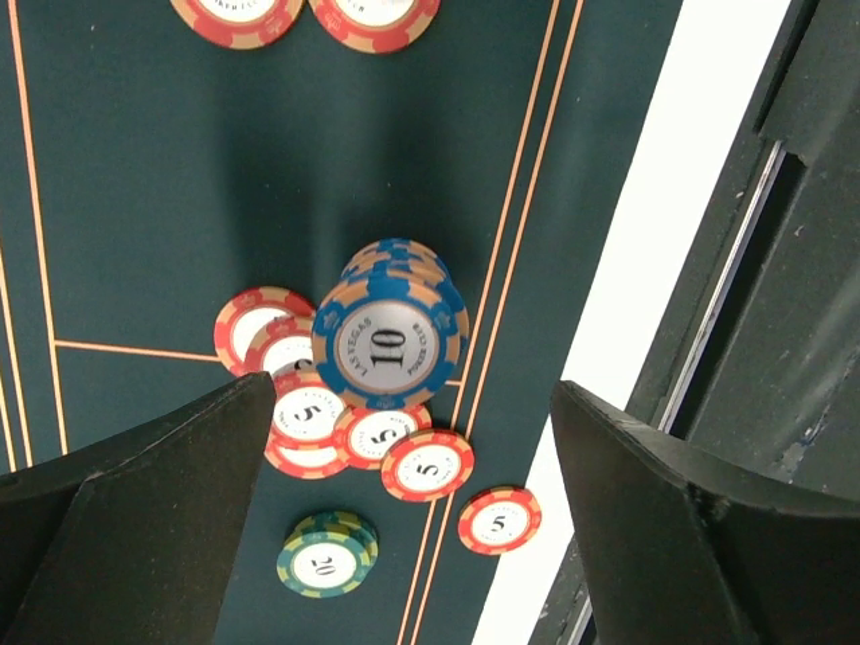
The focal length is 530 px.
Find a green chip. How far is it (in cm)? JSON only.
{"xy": [324, 561], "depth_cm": 22.7}
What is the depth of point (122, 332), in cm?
18.6
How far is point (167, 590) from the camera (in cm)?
9.3
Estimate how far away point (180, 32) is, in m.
0.150
